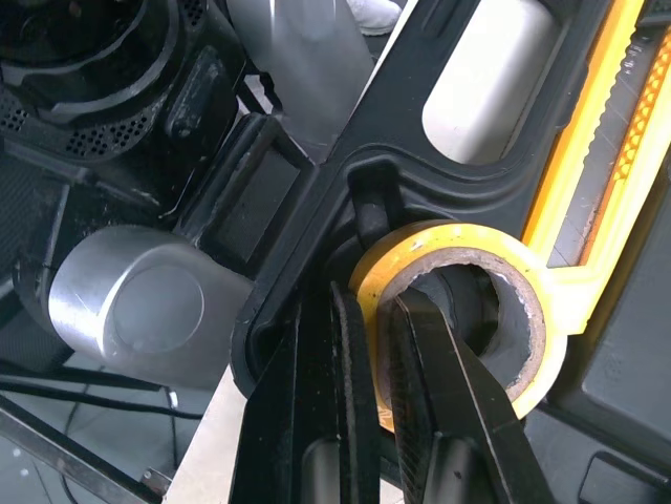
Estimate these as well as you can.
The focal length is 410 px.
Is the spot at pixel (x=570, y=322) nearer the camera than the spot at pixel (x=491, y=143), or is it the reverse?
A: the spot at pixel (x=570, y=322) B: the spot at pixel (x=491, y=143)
A
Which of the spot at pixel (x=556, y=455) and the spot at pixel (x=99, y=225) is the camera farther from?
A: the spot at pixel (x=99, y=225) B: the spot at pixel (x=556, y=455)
A
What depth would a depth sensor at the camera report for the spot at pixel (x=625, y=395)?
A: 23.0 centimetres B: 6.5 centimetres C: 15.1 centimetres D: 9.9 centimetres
D
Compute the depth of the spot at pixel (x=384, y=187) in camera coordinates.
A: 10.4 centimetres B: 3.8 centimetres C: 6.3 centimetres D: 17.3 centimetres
A
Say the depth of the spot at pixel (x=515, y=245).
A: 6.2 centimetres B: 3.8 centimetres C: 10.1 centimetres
C
